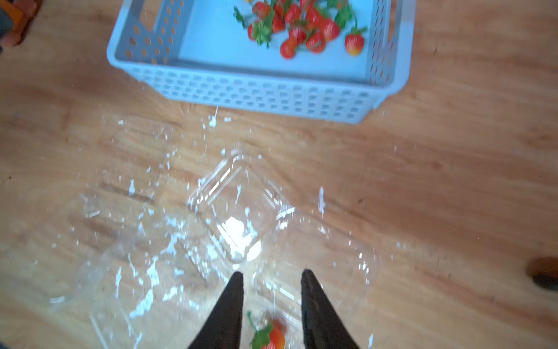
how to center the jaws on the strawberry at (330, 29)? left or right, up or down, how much 71 mm to the right / 128 mm up
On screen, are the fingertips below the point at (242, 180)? yes
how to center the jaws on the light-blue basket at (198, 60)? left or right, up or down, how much 113 mm to the left / 96 mm up
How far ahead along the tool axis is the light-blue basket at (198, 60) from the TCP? approx. 259 mm
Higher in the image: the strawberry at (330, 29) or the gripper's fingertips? the strawberry at (330, 29)
